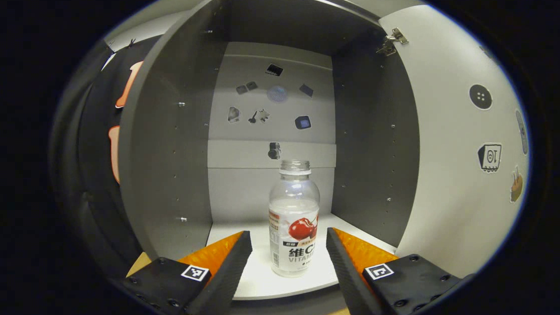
How do the bottle at 294,218 and point 355,213 compare, which is closer to the camera? Answer in a sentence.
Answer:
The bottle at 294,218 is in front.
Is the gap between the camera and point 339,217 smaller than 7 inches? Answer yes or no.
Answer:
No
Depth-wise, point 201,201 or point 226,116: which comes first? Answer in a sentence.
Answer:
It looks like point 201,201 is nearer.
Tell me how far into the scene point 199,108 sits, measured from the camera. Tell me briefly.
Answer:
Approximately 11.0 inches.
Let me check the distance from point 247,150 to the bottle at 294,218. Tell me briefly.
Answer:
About 9.8 inches, straight-line.
How far is point 355,213 away from point 226,116? Tell me briefly.
Answer:
Roughly 16.6 inches.
depth from camera for point 226,193
Answer in a sentence.
Answer:
It's 14.6 inches away.
What's the straight distance from point 201,201 over to point 226,193? Tell me briefly.
Answer:
Best guess: 3.2 inches.
